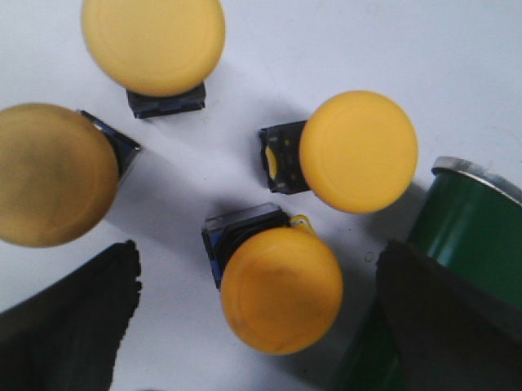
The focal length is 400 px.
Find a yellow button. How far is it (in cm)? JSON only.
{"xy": [158, 46], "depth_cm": 11.0}
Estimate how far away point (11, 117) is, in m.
0.104
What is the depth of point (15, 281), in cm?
17.4
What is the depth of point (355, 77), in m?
0.204
